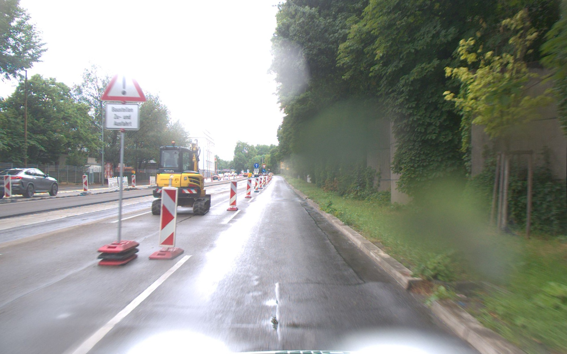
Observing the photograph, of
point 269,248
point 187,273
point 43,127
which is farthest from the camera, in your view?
point 43,127

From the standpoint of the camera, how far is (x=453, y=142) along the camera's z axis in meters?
16.0

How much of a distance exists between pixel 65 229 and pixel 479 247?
10.4 metres

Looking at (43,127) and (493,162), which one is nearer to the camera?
(493,162)

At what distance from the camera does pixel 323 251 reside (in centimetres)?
972

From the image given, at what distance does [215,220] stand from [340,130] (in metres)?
23.8

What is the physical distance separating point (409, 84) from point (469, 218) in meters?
5.00

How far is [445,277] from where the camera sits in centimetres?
658

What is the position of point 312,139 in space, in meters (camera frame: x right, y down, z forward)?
(2.55, -3.44, 49.25)

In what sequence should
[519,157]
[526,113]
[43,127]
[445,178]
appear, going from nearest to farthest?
[526,113]
[519,157]
[445,178]
[43,127]

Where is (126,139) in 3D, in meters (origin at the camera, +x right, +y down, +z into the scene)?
(-26.22, -5.38, 77.17)

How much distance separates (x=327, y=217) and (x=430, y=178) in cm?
384

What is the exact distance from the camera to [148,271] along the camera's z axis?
25.4ft

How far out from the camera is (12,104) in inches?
2136

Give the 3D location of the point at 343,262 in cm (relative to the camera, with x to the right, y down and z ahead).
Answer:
(99, 149, 846)

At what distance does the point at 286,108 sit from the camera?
56990 millimetres

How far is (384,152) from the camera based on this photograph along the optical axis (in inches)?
951

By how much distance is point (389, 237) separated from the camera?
32.0 feet

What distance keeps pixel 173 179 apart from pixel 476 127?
1083cm

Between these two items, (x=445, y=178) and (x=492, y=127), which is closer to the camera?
(x=492, y=127)

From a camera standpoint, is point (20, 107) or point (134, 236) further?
point (20, 107)

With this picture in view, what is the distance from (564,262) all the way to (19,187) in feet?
81.0

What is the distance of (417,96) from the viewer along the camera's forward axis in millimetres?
16194
